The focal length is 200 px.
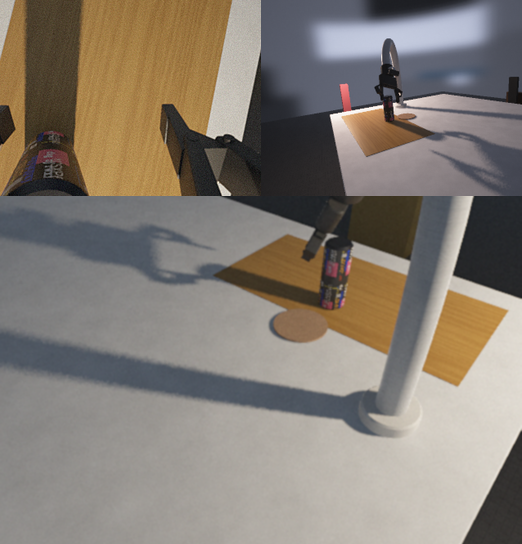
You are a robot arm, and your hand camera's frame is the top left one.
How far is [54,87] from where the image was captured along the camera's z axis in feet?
0.718

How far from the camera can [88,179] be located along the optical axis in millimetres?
237

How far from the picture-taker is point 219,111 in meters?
0.310

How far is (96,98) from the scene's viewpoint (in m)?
0.237

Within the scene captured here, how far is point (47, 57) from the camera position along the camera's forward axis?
215 millimetres

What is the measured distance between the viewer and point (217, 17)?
0.301 meters

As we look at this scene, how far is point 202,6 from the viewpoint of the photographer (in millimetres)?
291

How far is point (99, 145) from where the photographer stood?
24.1 centimetres
